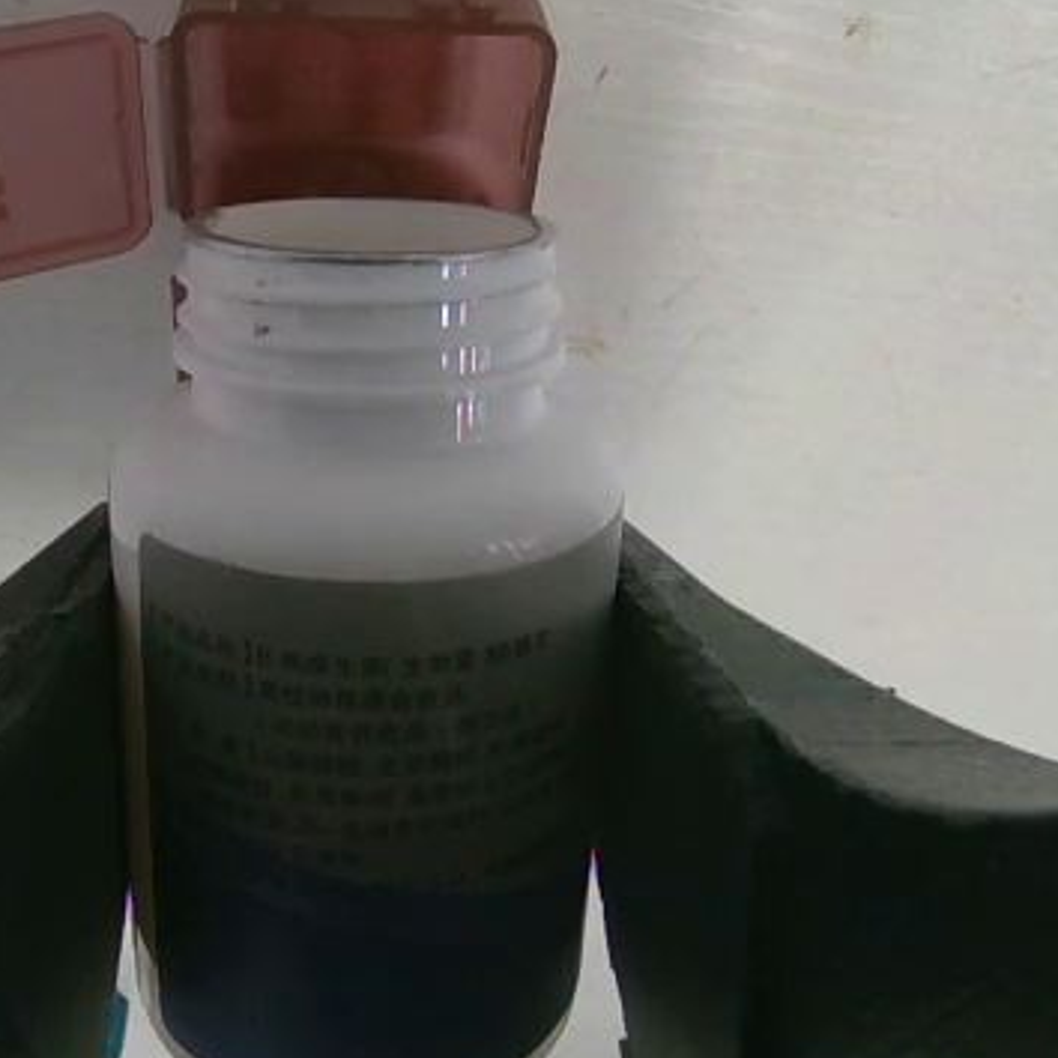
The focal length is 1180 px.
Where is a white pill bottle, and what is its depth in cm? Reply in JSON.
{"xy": [369, 518], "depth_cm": 9.5}
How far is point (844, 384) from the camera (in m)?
0.175
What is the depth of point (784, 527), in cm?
19.8
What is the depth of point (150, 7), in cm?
13.4
